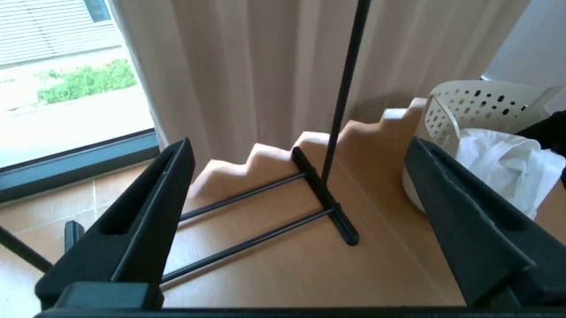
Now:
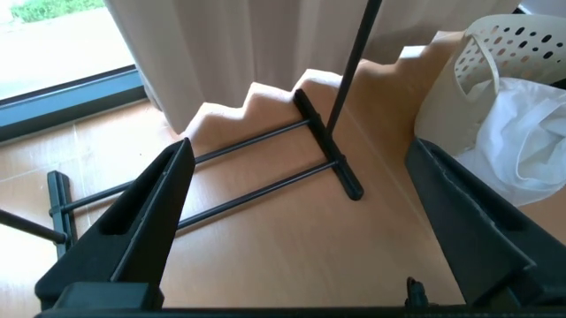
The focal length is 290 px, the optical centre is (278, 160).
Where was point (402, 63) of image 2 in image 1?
[385, 122]
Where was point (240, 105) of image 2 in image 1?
[244, 162]
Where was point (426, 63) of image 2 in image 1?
[408, 124]
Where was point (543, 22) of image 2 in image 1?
[495, 86]
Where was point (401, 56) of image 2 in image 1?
[384, 116]
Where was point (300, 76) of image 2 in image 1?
[297, 137]
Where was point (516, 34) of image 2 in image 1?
[475, 95]
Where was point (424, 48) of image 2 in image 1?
[405, 111]
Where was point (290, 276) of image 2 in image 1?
out of view
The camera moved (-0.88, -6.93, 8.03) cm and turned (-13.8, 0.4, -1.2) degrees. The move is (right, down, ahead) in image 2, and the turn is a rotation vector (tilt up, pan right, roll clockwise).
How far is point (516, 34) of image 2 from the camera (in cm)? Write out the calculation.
Match in image 1: (475, 95)
Lens distortion: small
With the camera's turn undone = (475, 95) rotated by (13.8, -0.4, 1.2) degrees = (491, 21)
Disparity in x = 491 - 516 = -25 px
Pixels from centre = 491 - 278 = 213 px
Depth = (focal length * move right - pixels from centre * move ahead) / disparity = (290 * (-0.88) - 213 * 8.03) / (-25) = (-255.2 - 1710.39) / (-25) = -1965.59 / (-25) = 78.6 cm
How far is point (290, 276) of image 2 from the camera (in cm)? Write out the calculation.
Match in image 1: out of view, so can't triangulate
Depth: about 72.5 cm
